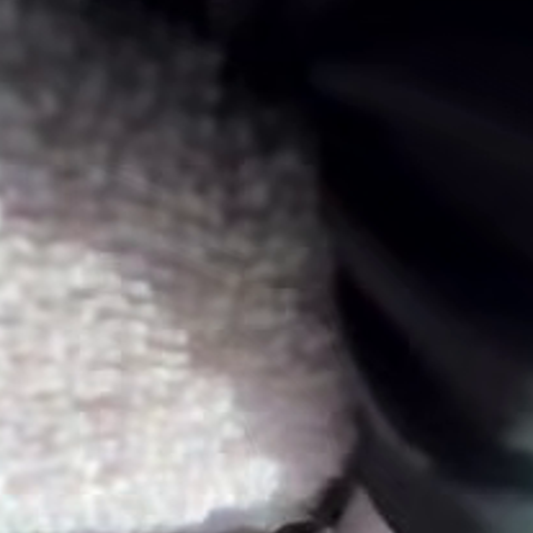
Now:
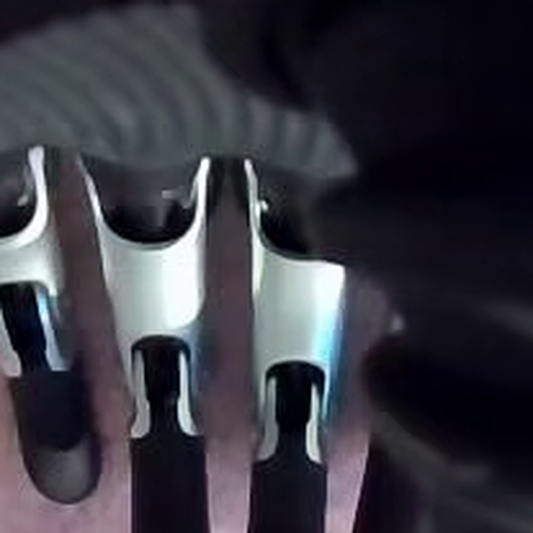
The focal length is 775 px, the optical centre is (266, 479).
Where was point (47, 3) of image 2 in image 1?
on the gripper
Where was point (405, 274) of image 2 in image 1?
on the gripper
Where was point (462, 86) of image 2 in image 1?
on the gripper
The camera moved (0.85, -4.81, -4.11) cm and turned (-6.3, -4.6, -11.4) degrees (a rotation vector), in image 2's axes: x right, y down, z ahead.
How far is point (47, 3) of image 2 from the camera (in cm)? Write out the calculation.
Match in image 1: it moves with the camera, so can't triangulate
Estimated depth ~ 7.3 cm
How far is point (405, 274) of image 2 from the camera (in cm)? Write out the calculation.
Match in image 1: it moves with the camera, so can't triangulate
Estimated depth ~ 6.8 cm
